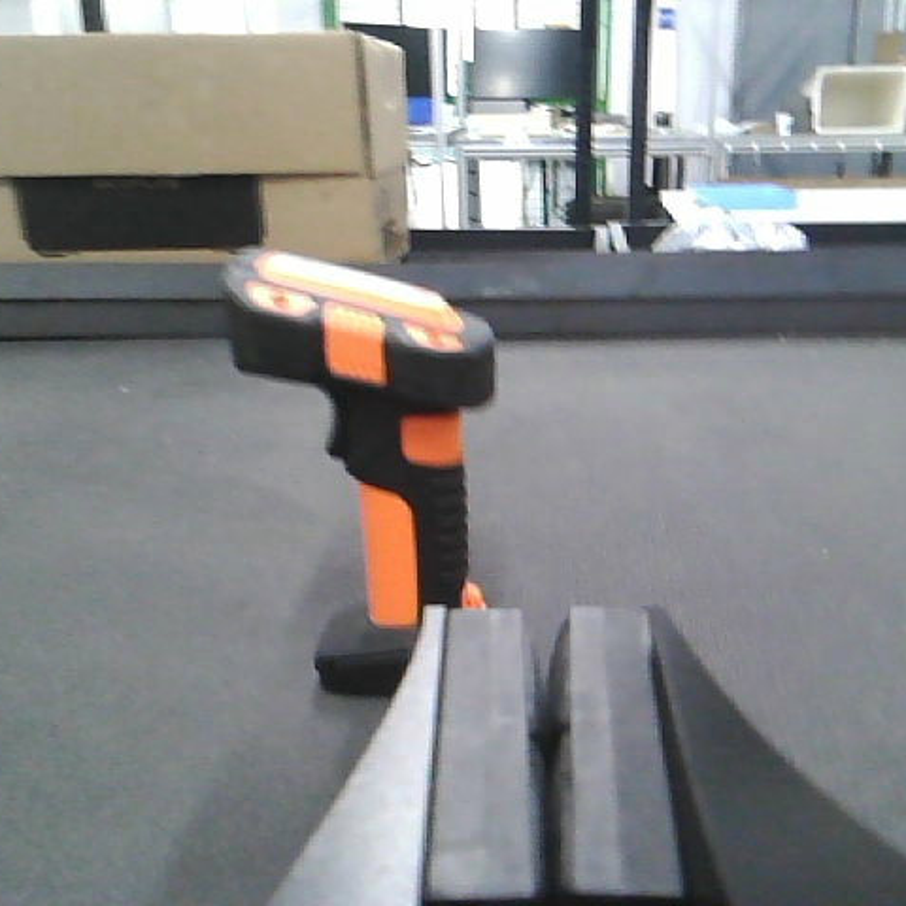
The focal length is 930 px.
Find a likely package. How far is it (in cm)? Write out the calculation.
Position in the image: (95, 146)
Edges: (174, 36), (174, 259)
Span in pixels = 259 - 36 = 223 px
Actual span ≈ 21.9 cm
Distance from the camera = focal length * actual span / span in pixels = 930 * 21.9 / 223 = 91.3 cm
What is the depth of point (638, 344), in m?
0.927
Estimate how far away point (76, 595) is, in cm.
48.8
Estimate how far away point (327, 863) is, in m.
0.078
